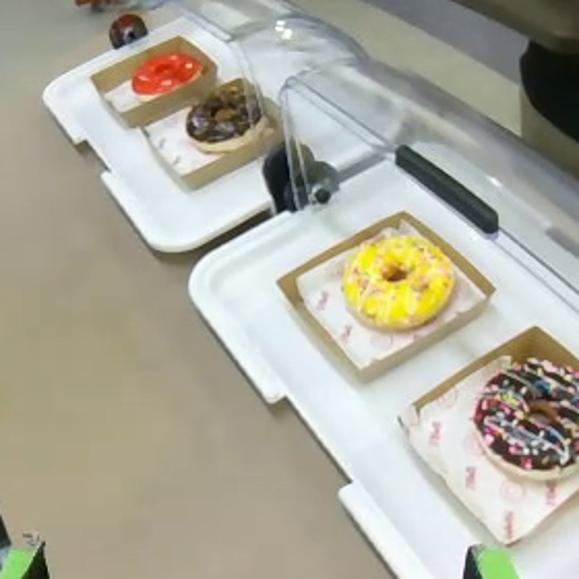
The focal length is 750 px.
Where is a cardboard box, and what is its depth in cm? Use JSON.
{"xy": [393, 348], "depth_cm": 61.2}
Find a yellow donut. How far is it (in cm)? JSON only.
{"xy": [398, 282], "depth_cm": 64.6}
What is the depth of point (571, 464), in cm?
48.5
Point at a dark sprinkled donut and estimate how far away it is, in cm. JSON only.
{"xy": [228, 114], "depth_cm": 83.4}
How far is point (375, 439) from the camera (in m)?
0.56
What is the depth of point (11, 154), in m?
0.95
